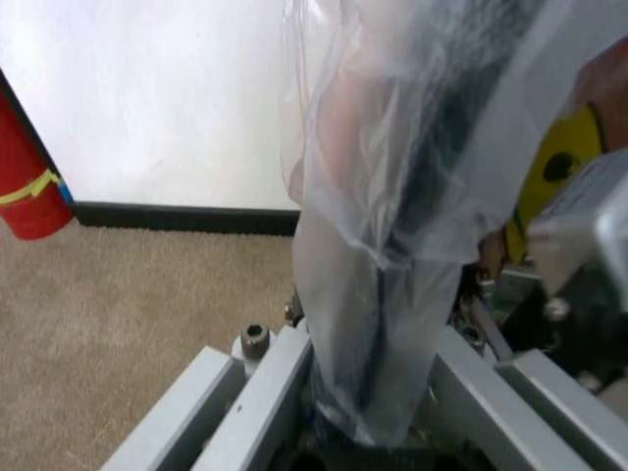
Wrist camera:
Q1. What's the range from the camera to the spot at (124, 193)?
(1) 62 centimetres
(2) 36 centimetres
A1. 1

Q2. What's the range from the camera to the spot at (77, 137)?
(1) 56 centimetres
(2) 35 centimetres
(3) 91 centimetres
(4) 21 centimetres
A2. 1

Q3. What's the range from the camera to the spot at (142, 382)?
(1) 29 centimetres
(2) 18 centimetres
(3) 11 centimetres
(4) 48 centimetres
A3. 4

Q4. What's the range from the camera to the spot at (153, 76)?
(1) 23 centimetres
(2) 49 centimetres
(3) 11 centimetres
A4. 2

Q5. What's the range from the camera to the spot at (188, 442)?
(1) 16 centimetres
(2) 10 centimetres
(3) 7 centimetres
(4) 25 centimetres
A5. 3

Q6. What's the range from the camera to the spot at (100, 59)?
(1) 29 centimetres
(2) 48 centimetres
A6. 2

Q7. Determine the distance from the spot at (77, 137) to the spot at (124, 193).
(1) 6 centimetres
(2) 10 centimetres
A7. 2

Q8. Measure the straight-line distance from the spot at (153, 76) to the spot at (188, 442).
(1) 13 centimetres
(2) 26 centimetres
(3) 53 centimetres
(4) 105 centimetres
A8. 3

